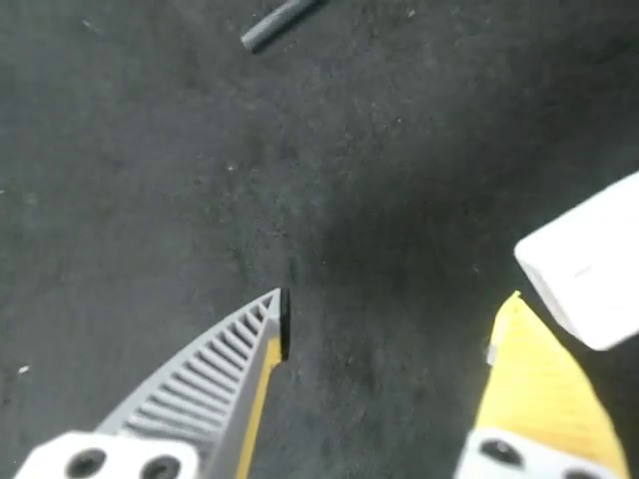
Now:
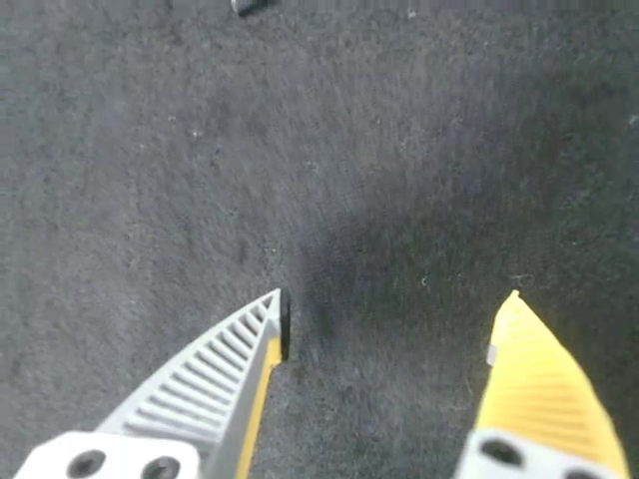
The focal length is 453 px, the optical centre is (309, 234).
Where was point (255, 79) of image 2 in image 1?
[276, 107]
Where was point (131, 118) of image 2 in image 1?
[173, 166]
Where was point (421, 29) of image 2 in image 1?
[423, 24]
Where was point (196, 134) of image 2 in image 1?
[231, 168]
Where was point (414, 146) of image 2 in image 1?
[440, 134]
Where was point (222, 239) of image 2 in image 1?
[274, 261]
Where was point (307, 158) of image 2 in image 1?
[338, 168]
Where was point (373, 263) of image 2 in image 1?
[424, 256]
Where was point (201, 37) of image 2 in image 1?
[221, 81]
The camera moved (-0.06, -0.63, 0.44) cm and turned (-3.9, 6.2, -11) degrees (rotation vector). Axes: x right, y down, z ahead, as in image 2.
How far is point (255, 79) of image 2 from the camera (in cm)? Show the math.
Match in image 1: (276, 107)
Lens distortion: small
Corrected for the turn = (276, 107) rotated by (3.9, -6.2, 11) degrees = (254, 63)
Parallax in y = 63 - 79 = -16 px
Pixels from centre = 63 - 234 = -171 px
Depth = (focal length * move down - pixels from centre * move ahead) / parallax = (453 * (-0.63) - (-171) * 0.44) / (-16) = (-285.39 - (-75.24)) / (-16) = -210.15 / (-16) = 13.1 cm
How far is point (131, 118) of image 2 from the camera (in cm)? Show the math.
Match in image 1: (173, 166)
Lens distortion: small
Corrected for the turn = (173, 166) rotated by (3.9, -6.2, 11) degrees = (135, 100)
Parallax in y = 100 - 118 = -18 px
Pixels from centre = 100 - 234 = -134 px
Depth = (focal length * move down - pixels from centre * move ahead) / parallax = (453 * (-0.63) - (-134) * 0.44) / (-18) = (-285.39 - (-58.96)) / (-18) = -226.43 / (-18) = 12.6 cm
